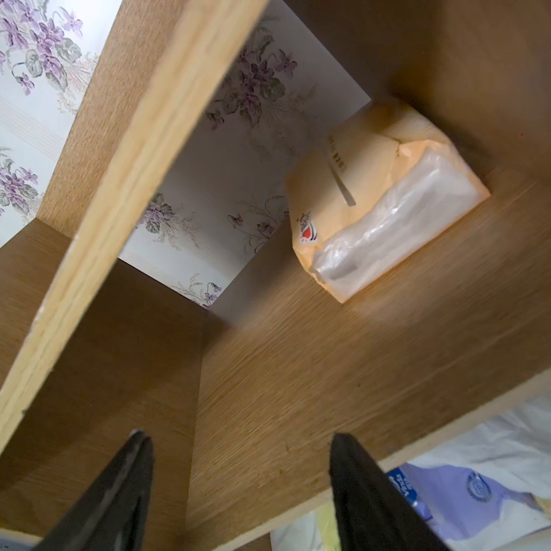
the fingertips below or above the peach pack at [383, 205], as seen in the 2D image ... below
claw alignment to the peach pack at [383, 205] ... right by 8 centimeters, then up by 4 centimeters
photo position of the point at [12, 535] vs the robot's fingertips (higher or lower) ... lower
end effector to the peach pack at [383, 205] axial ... 10 centimeters
